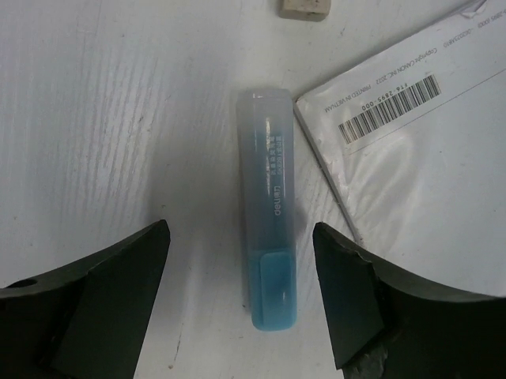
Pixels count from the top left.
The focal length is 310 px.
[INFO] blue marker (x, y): (269, 253)
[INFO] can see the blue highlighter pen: 1
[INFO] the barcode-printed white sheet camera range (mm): 152
